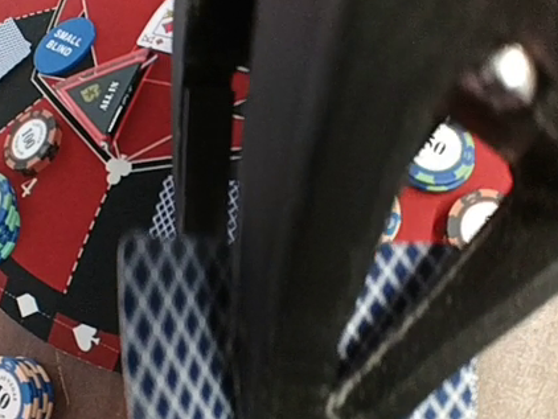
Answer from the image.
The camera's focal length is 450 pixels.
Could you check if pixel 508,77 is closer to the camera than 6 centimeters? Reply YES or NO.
YES
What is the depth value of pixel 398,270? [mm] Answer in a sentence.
From the viewpoint of this photo, pixel 398,270 is 64 millimeters away.
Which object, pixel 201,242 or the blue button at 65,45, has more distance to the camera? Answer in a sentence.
Of pixel 201,242 and the blue button at 65,45, the more distant from the viewpoint is the blue button at 65,45.
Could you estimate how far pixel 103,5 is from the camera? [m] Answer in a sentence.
The distance from the camera to pixel 103,5 is 0.282 meters.
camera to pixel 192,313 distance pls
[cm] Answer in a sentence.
From the lens, pixel 192,313 is about 5.9 centimeters away.
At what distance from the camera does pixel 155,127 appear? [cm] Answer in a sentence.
Pixel 155,127 appears at a camera distance of 23.6 centimeters.
